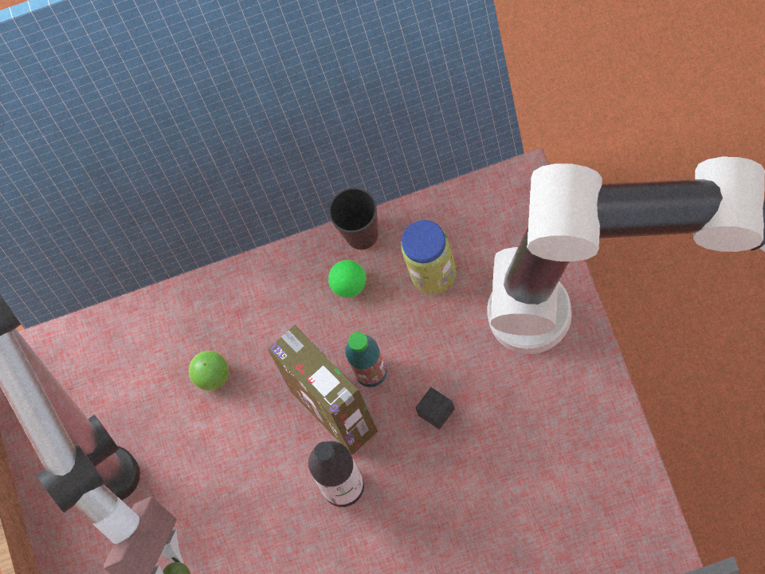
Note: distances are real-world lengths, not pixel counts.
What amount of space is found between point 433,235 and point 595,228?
1.425 ft

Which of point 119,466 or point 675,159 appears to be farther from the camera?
point 675,159

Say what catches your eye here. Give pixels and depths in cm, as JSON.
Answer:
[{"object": "bottle", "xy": [366, 359], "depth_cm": 384.0}, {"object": "box", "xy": [323, 389], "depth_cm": 372.5}]

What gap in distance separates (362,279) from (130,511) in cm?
66.3

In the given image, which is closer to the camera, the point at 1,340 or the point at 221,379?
the point at 1,340

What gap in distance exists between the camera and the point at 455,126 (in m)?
4.53

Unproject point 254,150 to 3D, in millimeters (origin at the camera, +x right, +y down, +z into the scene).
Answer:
(-231, -247, 4356)

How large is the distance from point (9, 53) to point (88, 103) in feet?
0.81

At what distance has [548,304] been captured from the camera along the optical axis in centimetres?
380.6

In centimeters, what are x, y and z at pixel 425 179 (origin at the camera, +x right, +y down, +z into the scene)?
(8.3, -20.8, 469.5)

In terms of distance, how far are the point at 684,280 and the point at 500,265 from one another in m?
0.98

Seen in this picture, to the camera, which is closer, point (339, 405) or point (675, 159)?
point (339, 405)

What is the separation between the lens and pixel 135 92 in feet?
13.23

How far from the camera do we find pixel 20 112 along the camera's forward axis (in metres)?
3.97

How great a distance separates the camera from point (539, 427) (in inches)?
152.89

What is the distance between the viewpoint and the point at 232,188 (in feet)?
14.66

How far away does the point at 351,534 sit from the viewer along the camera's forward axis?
12.673 feet

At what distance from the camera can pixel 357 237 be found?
396.1cm
